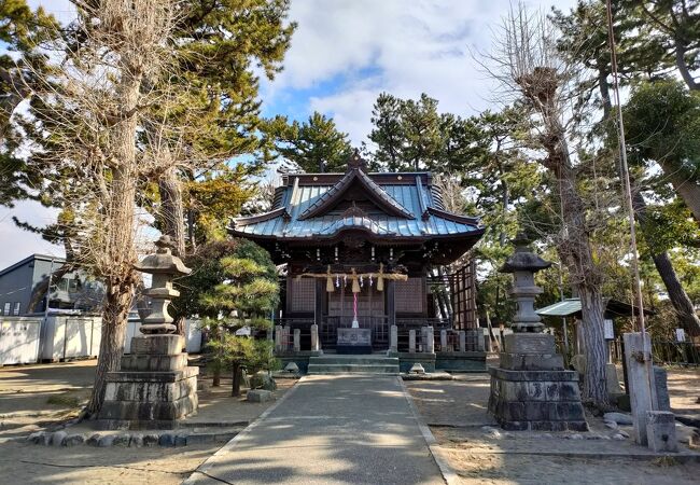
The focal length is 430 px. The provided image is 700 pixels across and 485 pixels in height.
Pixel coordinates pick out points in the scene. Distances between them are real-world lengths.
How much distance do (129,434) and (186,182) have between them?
9302 millimetres

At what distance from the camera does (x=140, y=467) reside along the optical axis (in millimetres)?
5891

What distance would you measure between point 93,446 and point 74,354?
59.8 feet

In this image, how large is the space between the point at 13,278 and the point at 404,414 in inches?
1241

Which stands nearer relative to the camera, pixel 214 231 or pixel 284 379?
pixel 284 379

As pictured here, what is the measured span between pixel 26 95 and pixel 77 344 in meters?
14.1

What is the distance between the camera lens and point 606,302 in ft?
33.3

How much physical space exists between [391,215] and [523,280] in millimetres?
9114

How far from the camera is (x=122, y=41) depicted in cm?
886

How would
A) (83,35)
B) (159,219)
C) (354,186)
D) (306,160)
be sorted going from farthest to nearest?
(306,160)
(354,186)
(159,219)
(83,35)

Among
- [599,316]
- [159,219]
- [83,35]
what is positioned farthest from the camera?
[159,219]

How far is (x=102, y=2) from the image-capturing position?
888 centimetres

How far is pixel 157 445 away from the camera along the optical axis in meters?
6.95

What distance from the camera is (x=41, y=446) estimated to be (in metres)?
6.83

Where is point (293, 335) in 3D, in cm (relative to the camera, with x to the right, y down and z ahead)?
(-213, 351, 1602)

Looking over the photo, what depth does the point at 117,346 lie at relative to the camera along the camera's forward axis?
8.61 meters

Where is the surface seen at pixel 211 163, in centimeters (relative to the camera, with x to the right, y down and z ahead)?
(-349, -200, 1073)

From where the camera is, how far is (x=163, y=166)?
359 inches

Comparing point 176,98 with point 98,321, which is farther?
point 98,321

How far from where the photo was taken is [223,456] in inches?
217

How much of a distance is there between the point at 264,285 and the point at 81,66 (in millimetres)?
5874

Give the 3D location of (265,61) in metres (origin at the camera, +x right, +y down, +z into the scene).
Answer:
(-3.12, -6.67, 15.72)

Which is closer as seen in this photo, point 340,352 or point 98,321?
point 340,352
